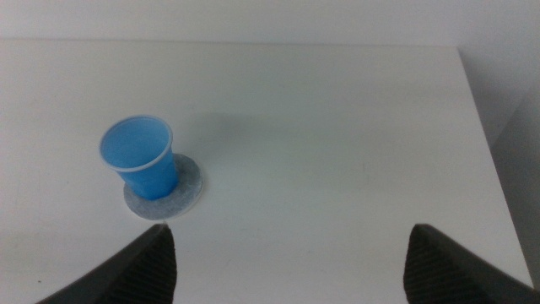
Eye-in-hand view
Q: Would the gripper still be short of the cup at pixel <138, 158> after advancing 10 cm in the direction it points? Format: JSON
A: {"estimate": true}
Q: The cup at pixel <138, 158>: left or right of the hand? Format: JSON
A: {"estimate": "left"}
